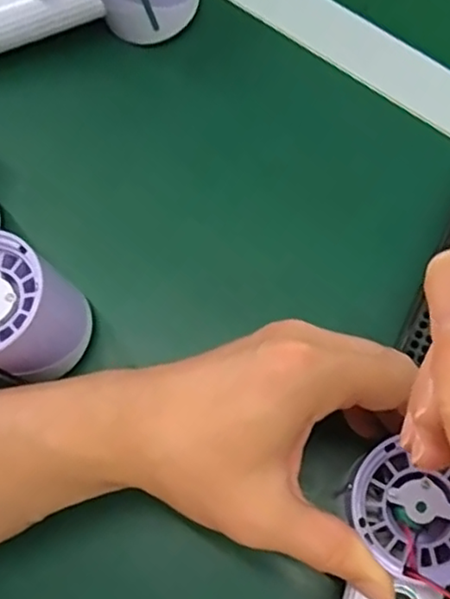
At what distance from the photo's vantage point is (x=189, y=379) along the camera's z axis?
0.262 m

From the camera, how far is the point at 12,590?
0.313m

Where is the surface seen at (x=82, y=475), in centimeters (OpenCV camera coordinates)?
(-5.8, 7.2, 25.9)

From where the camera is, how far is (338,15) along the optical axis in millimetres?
496

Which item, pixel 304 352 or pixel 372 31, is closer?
pixel 304 352

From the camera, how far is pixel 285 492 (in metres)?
0.247

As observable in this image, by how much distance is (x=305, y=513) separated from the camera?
0.815ft

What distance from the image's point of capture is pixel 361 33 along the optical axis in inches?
19.75

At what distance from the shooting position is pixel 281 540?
0.247 metres

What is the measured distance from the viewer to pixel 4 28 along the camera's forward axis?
39.9 centimetres

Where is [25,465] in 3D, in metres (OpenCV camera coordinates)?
(-0.080, 0.068, 0.258)

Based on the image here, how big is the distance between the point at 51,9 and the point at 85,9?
2.0cm

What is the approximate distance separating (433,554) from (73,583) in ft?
0.571

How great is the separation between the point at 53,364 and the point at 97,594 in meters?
0.116

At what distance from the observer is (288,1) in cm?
47.1

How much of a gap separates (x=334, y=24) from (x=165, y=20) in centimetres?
15.9

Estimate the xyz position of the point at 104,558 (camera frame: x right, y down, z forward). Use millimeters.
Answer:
(-60, 130, 314)

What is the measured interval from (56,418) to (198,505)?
0.224 ft

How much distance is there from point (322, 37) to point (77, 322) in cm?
31.4

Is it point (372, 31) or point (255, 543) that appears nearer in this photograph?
point (255, 543)
